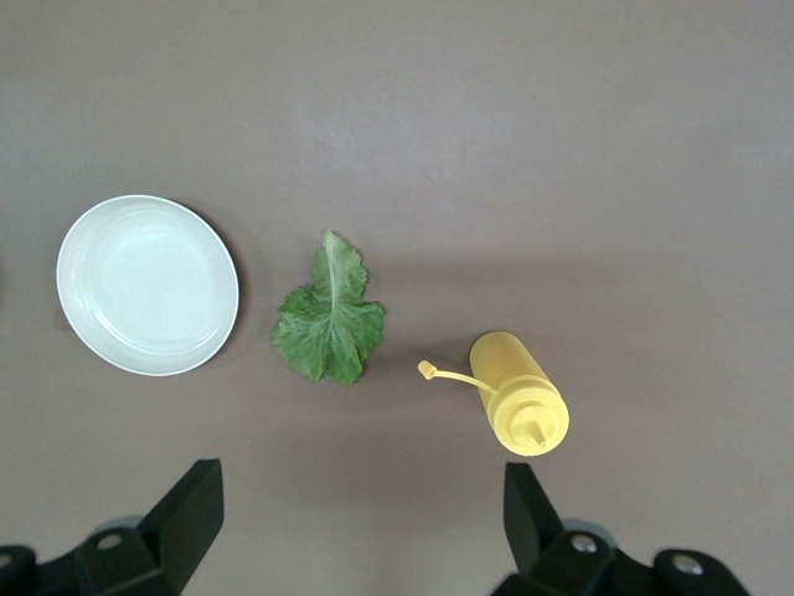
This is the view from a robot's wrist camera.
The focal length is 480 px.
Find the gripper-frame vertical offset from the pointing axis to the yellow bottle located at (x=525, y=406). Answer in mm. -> down 50 mm
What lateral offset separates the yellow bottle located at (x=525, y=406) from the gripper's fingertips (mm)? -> right 112 mm
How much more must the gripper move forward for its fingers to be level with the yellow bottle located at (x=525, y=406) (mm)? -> approximately 211 mm
